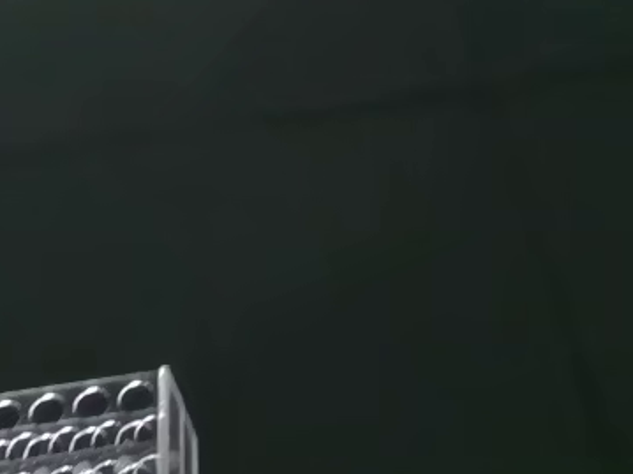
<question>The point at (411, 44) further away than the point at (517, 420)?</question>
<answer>Yes</answer>
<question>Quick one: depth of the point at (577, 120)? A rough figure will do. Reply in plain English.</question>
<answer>Its depth is about 75 cm.</answer>
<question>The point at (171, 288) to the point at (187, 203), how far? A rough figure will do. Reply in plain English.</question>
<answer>That's roughly 8 cm.</answer>
